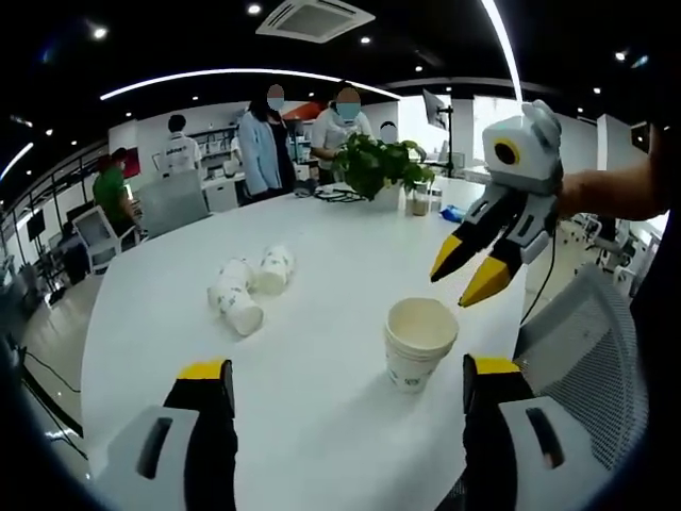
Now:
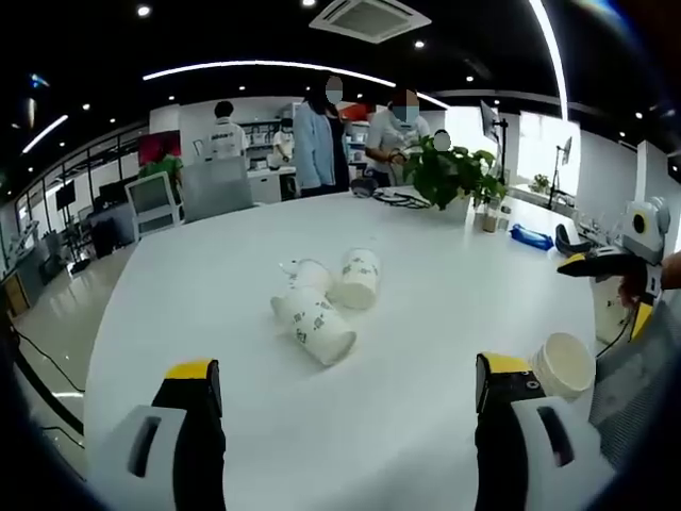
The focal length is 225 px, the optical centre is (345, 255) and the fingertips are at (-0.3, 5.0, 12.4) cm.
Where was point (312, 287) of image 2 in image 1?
[232, 279]
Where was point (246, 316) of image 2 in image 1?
[192, 308]
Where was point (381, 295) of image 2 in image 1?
[294, 281]
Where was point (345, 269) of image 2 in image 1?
[262, 262]
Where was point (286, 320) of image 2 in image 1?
[215, 305]
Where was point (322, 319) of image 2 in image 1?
[235, 299]
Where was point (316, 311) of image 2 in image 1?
[231, 294]
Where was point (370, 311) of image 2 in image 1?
[283, 295]
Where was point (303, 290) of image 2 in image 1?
[224, 280]
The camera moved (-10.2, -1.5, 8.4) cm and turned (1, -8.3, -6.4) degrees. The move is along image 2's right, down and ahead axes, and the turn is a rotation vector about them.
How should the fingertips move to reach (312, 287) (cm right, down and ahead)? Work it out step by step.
Match in image 1: (232, 279)
Lens distortion: too large to triangulate
Estimated depth ≈ 29.3 cm
Right of the camera ≈ -4.4 cm
Down from the camera ≈ 4.3 cm
From the fingertips = (right, down, depth) - fingertips = (-4.4, 4.3, 29.3) - (-0.3, 5.0, 12.4) = (-4.1, -0.7, 16.9) cm
Would closing now pinch that exact spot? no
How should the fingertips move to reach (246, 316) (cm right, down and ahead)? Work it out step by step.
Match in image 1: (192, 308)
Lens distortion: too large to triangulate
Estimated depth ≈ 31.8 cm
Right of the camera ≈ -15.5 cm
Down from the camera ≈ 9.6 cm
From the fingertips = (right, down, depth) - fingertips = (-15.5, 9.6, 31.8) - (-0.3, 5.0, 12.4) = (-15.2, 4.6, 19.4) cm
Would closing now pinch that exact spot? no
